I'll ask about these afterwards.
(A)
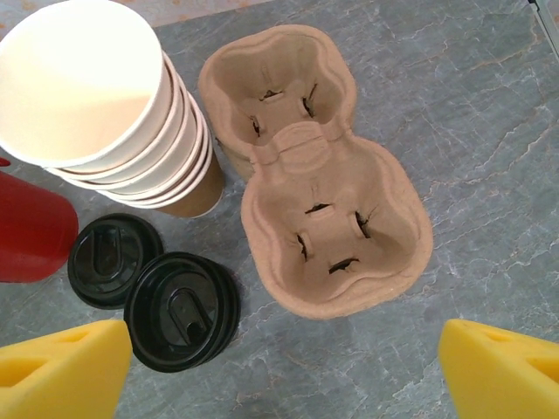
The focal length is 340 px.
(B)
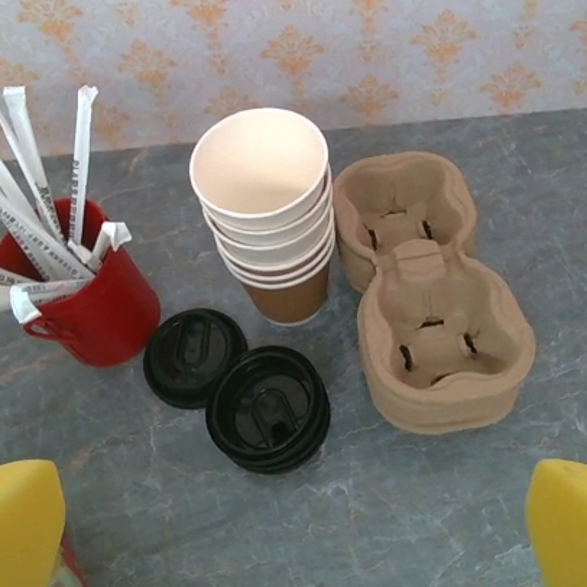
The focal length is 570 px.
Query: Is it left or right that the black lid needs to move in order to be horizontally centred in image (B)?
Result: right
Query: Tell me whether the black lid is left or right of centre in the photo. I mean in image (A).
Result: left
